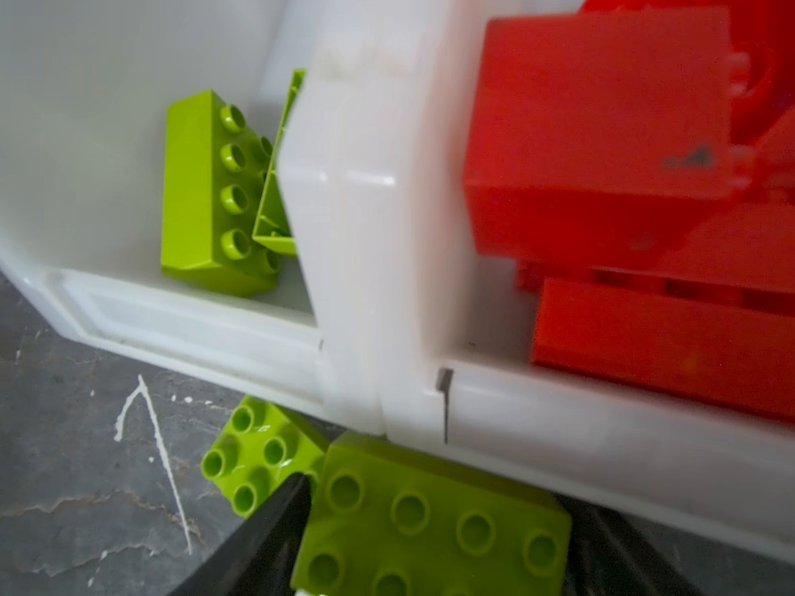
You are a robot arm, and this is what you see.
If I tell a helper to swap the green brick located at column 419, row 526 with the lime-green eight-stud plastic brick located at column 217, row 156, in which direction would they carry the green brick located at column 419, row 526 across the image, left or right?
Left
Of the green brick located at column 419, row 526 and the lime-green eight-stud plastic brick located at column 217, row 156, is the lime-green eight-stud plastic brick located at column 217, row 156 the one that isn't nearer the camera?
Yes
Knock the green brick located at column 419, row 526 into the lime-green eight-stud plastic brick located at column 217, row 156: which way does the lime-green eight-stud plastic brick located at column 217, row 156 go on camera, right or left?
Left
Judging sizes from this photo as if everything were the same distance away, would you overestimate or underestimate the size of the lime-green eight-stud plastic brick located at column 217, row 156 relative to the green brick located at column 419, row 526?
Underestimate
